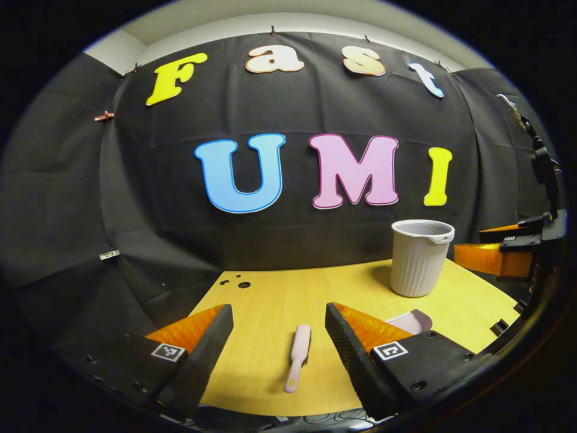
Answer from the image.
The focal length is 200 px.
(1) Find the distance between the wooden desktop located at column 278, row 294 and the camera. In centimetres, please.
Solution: 65.0 cm
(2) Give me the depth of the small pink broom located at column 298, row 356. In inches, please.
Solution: 12.2 in
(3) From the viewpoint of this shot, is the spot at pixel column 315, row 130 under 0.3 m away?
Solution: No
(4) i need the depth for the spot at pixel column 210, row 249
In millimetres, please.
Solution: 788 mm
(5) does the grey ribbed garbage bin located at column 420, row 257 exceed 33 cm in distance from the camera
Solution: Yes
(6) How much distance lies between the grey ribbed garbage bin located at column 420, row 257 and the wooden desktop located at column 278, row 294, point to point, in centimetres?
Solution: 50.9 cm
